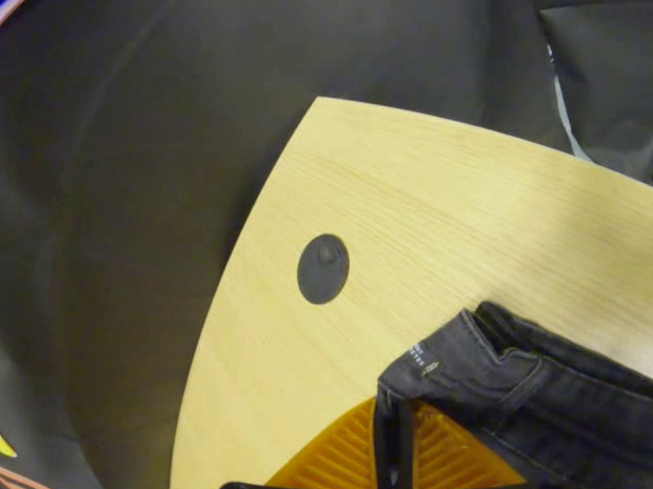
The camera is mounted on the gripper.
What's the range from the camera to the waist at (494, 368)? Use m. 0.128 metres.
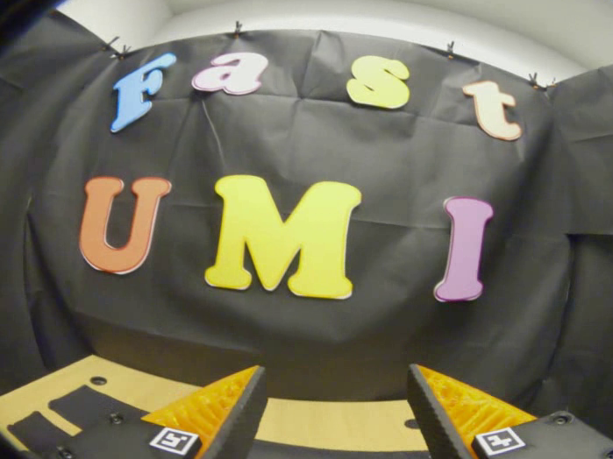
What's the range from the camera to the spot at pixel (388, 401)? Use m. 0.608 metres.
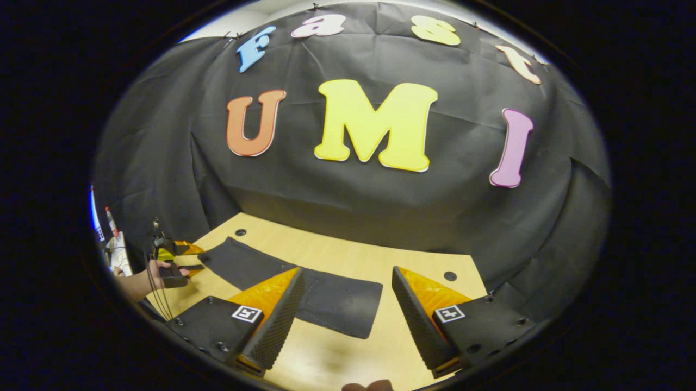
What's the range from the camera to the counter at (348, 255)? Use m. 0.636 metres.
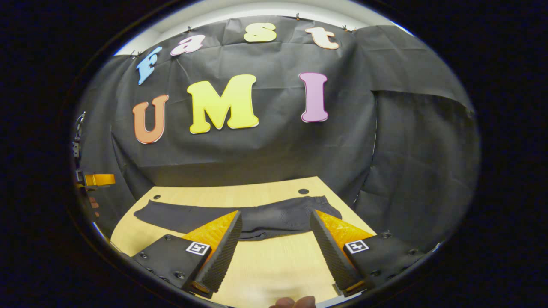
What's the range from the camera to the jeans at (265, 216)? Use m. 0.463 metres.
